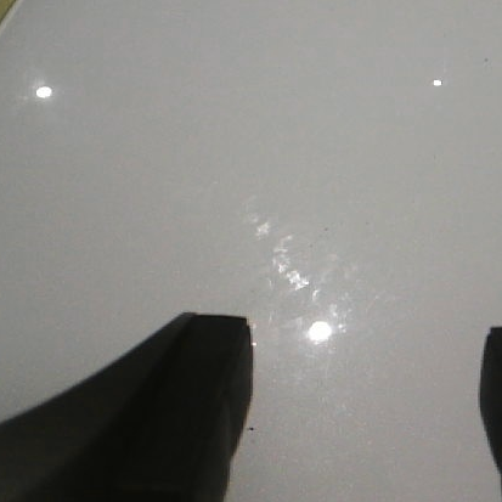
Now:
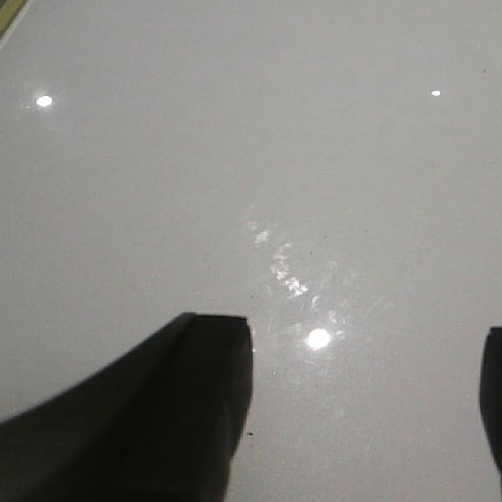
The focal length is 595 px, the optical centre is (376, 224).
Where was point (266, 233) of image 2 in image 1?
[267, 226]
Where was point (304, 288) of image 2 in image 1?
[305, 281]
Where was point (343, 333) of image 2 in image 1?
[344, 327]
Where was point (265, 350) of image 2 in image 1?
[266, 344]
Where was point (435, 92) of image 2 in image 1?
[437, 82]
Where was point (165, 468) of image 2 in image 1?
on the gripper
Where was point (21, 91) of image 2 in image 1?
[19, 82]
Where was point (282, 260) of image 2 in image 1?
[283, 253]
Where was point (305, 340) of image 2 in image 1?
[306, 334]
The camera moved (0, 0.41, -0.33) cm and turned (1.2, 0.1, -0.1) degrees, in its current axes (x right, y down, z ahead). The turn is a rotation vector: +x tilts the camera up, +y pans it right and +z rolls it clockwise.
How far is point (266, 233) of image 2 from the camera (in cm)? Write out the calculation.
Match in image 1: (267, 226)
Lens distortion: small
Without the rotation = (267, 226) rotated by (-1.2, -0.1, 0.1) degrees = (266, 238)
Disparity in y = 238 - 233 = 5 px, too small to triangulate
Depth by eye ~ 43.6 cm
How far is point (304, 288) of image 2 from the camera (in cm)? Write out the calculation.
Match in image 1: (305, 281)
Lens distortion: small
Without the rotation = (305, 281) rotated by (-1.2, -0.1, 0.1) degrees = (304, 293)
Disparity in y = 293 - 288 = 5 px, too small to triangulate
Depth by eye ~ 40.5 cm
